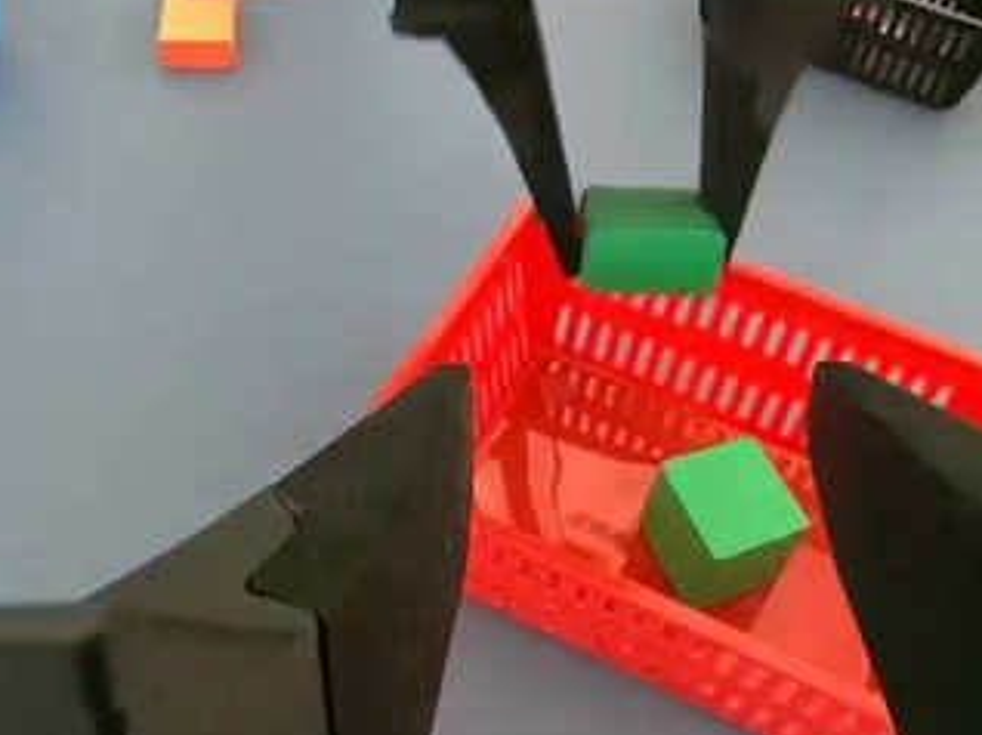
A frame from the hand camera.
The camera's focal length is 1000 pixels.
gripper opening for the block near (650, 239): 3 centimetres.
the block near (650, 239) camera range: 23 centimetres.
